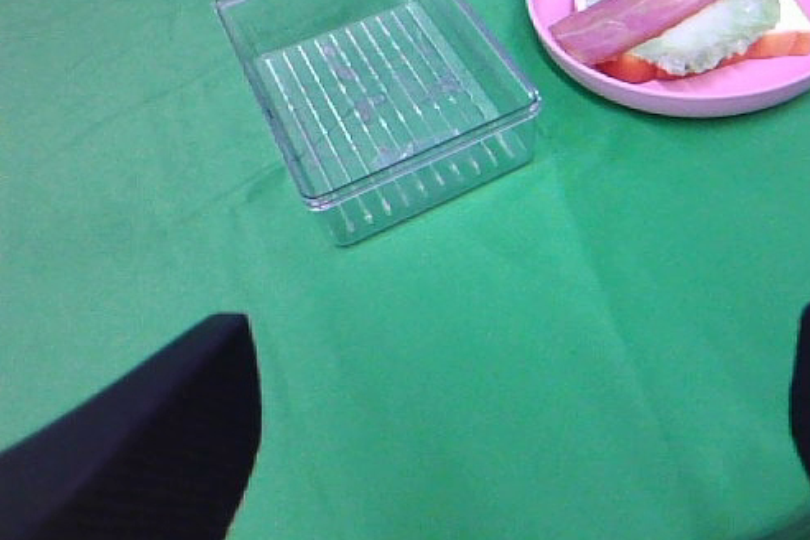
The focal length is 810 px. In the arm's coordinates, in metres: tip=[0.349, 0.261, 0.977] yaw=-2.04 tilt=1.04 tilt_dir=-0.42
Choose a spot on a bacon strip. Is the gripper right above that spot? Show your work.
Bacon strip: at (633, 15)
Where the gripper would land: below the picture
Error right in the picture ~ 0.055 m
Error up in the picture ~ 0.320 m
Picture right, in the arm's axes = (cos(yaw), sin(yaw)) = (cos(-2.04), sin(-2.04)) = (-0.452, -0.892)
Picture up, in the arm's axes = (-sin(yaw), cos(yaw)) = (0.892, -0.452)
Move = error right * picture right + error up * picture up = 0.055 * (-0.452, -0.892) + 0.320 * (0.892, -0.452) = (0.261, -0.194) m
Goal = tip + move = (0.349, 0.261) + (0.261, -0.194) = (0.610, 0.067) m
Distance to move = sqrt(0.261**2 + (-0.194)**2) = 0.325 m
Lined up (within 0.02 m)? 0.325 >= 0.02, so no
